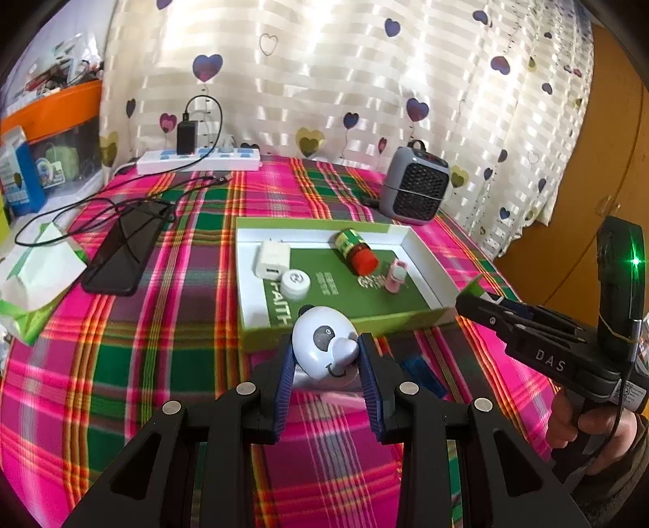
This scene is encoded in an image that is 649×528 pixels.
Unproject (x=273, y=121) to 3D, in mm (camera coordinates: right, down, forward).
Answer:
(-110, -342, 469)

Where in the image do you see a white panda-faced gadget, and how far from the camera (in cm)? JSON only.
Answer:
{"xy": [323, 343], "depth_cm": 11.0}

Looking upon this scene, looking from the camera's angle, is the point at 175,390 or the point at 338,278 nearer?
the point at 175,390

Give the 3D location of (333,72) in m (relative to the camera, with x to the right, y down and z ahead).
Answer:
(0.020, -0.436, 0.407)

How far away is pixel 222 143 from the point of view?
43.3 centimetres

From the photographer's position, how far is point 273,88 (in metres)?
0.408

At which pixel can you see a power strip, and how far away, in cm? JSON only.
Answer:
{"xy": [230, 162], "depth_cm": 41.4}

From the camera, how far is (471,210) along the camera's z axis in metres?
0.744

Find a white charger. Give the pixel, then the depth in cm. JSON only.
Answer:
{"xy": [271, 258], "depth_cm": 24.3}

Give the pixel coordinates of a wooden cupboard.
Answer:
(609,142)

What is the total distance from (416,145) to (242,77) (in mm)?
383

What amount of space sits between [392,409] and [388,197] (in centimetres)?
37.4

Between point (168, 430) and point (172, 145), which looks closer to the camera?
point (168, 430)

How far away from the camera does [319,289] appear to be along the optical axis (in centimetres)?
25.7

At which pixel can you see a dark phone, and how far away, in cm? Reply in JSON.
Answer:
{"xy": [122, 252], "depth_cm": 21.2}

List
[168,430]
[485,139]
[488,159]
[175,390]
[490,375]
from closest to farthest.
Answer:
[168,430] → [175,390] → [490,375] → [485,139] → [488,159]

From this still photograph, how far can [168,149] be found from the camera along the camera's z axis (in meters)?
0.440

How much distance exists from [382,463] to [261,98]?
608 millimetres

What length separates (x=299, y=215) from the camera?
1.173ft

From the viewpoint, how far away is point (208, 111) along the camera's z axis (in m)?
0.408

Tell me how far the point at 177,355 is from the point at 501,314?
24.6 centimetres

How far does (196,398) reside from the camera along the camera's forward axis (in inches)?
5.91
